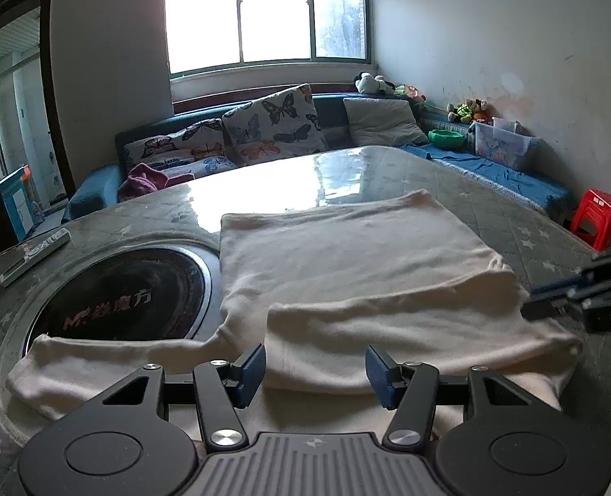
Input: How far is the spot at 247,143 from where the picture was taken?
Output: About 180.0 centimeters
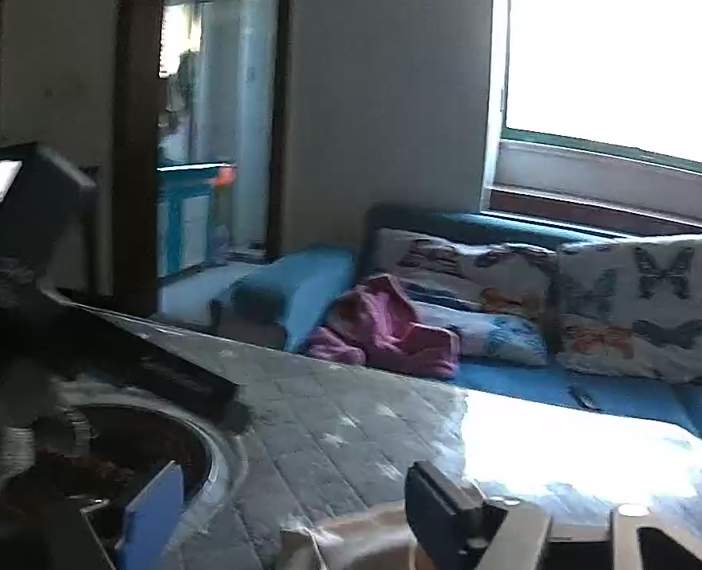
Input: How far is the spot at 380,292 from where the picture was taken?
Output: About 183.2 centimeters
